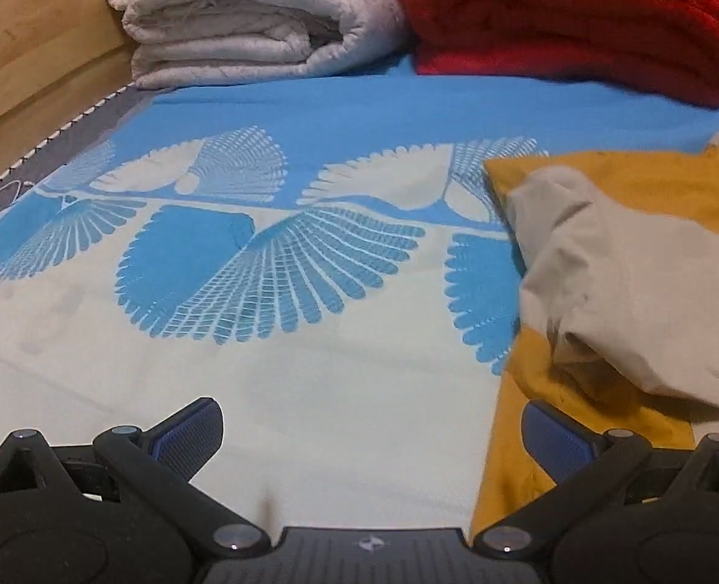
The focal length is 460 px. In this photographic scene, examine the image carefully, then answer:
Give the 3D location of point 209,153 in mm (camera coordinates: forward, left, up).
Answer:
(519, 182, 167)

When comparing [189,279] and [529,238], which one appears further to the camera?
[189,279]

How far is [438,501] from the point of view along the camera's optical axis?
200 millimetres

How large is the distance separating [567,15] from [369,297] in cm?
52.6

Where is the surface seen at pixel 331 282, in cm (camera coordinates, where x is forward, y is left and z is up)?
(32.3, 2.0, 0.7)

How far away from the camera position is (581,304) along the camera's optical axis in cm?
20.8

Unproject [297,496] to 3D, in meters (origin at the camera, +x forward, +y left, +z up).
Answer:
(0.212, 0.031, -0.101)

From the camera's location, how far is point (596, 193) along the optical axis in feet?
0.936

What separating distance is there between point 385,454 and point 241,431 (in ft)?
0.268

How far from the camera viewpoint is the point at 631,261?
251 millimetres

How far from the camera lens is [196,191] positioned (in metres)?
0.454

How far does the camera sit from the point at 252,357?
0.282 meters

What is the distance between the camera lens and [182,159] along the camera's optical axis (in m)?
0.521

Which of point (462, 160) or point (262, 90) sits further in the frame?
point (262, 90)

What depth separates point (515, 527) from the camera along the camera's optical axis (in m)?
0.062

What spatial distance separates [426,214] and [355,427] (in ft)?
0.650

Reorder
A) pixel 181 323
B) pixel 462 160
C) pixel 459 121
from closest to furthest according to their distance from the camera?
1. pixel 181 323
2. pixel 462 160
3. pixel 459 121

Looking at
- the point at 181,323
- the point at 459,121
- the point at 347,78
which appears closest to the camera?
the point at 181,323

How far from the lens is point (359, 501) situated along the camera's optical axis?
0.676 feet

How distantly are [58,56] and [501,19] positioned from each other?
80.0cm

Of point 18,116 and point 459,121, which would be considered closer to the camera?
point 459,121

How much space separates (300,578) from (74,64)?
0.998 metres

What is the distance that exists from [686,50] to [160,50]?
2.973 feet
